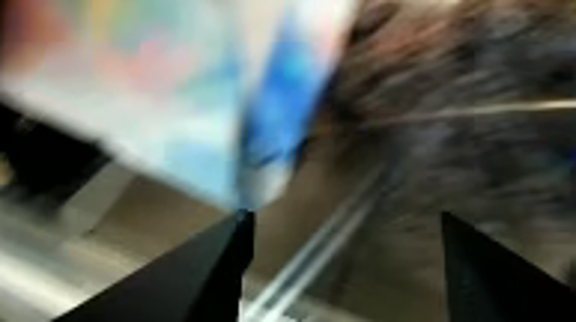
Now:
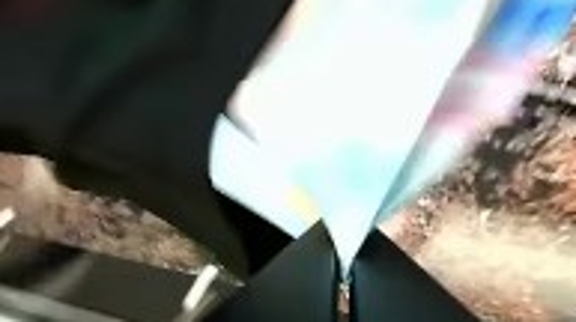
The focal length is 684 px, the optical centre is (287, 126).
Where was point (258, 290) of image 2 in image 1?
on the gripper
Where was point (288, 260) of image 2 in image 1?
on the gripper
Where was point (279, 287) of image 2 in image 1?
on the gripper
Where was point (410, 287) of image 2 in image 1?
on the gripper
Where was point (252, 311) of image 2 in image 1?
on the gripper
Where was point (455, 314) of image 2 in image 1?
on the gripper
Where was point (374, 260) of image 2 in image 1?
on the gripper
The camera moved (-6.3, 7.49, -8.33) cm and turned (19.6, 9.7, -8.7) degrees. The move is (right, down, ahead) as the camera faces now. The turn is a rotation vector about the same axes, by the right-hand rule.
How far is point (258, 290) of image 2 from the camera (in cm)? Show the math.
Same point in image 1: it moves with the camera, so can't triangulate
Depth: about 11.8 cm
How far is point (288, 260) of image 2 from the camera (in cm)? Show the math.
Same point in image 1: it moves with the camera, so can't triangulate
Depth: about 13.2 cm
